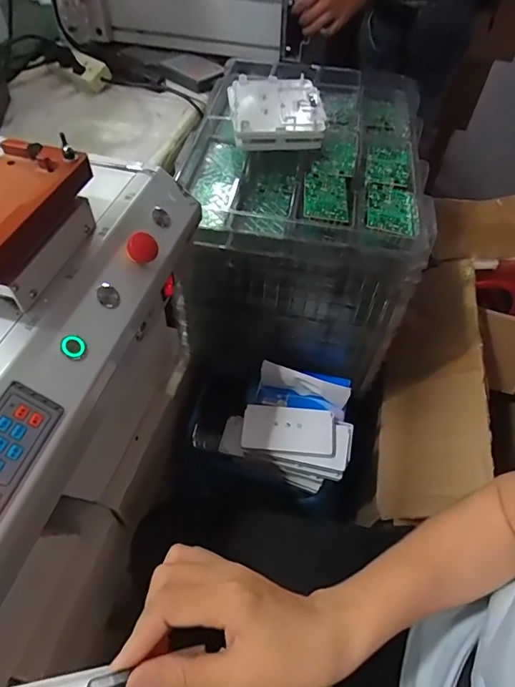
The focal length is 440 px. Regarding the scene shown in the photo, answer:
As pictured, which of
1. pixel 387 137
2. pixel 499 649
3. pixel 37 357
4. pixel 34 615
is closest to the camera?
pixel 499 649

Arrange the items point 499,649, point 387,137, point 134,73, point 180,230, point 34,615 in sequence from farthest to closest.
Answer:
point 134,73 > point 387,137 > point 34,615 > point 180,230 > point 499,649

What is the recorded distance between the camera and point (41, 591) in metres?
0.649

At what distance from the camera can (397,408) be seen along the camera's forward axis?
839mm

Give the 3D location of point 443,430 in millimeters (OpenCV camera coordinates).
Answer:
(329, 153, 781)

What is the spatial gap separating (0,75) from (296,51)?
1.799ft

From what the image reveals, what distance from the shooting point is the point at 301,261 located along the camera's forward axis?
602 mm

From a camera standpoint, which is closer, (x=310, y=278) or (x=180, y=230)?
(x=180, y=230)

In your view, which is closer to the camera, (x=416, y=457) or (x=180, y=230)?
(x=180, y=230)

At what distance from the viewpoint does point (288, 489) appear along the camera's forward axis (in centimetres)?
73.6

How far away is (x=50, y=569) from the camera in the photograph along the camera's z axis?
0.671 metres

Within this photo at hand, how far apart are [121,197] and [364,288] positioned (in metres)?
0.351

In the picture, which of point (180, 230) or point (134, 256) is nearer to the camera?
point (134, 256)

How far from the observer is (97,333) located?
38.0 centimetres

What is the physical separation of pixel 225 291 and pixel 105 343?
0.323m

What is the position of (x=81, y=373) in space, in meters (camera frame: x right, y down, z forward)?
(-0.143, 0.025, 0.361)

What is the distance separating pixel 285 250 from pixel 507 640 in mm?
464

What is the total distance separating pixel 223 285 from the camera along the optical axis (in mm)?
674

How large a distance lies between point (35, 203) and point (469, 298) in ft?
2.653

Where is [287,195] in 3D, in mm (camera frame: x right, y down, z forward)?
(44, -219, 656)

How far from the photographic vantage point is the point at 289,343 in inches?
29.28

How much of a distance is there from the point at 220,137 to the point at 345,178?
0.233m

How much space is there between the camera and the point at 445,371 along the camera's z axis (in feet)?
2.675
